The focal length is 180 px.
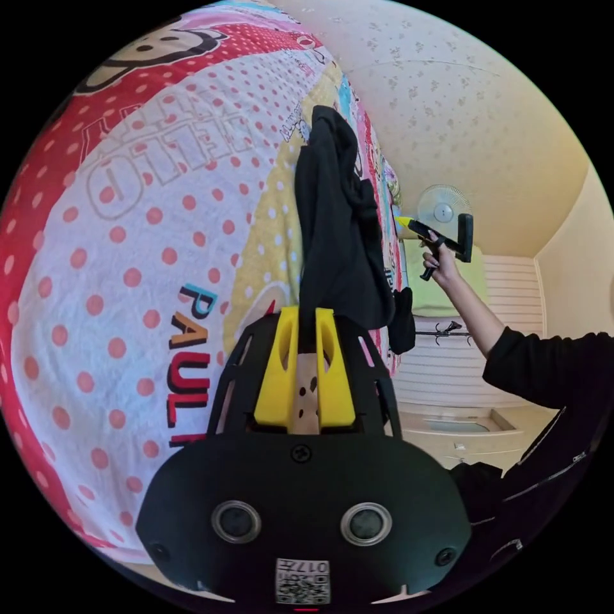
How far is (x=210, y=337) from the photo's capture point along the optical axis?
9.4 centimetres

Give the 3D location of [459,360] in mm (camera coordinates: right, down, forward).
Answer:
(2253, 687, 2090)

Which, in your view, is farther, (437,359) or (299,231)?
(437,359)

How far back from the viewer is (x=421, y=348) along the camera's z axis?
2.348 metres

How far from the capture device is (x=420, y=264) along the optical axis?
2066 millimetres

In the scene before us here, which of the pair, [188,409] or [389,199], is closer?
[188,409]

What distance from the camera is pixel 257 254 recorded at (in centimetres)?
12.7

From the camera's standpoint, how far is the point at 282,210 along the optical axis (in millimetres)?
147

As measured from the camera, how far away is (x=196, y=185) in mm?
78

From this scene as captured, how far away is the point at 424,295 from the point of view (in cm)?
205.8

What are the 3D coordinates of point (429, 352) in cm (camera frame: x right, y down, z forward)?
(178.4, 55.7, 228.9)

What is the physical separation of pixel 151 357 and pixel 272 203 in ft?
0.460

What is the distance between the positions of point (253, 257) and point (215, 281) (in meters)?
0.036

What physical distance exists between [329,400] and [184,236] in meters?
0.108

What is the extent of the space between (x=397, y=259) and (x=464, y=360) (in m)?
2.218

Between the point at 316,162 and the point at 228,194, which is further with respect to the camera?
the point at 316,162

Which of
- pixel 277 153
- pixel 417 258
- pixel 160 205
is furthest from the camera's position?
pixel 417 258

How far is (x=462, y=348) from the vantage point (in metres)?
2.077

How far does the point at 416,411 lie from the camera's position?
221.4 centimetres

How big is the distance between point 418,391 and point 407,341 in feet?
7.184

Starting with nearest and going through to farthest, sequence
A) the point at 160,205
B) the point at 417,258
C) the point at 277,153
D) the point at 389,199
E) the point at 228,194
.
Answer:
the point at 160,205, the point at 228,194, the point at 277,153, the point at 389,199, the point at 417,258

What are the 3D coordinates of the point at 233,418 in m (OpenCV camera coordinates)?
(-0.029, 0.041, 0.060)

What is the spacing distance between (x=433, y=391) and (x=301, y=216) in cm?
309.1
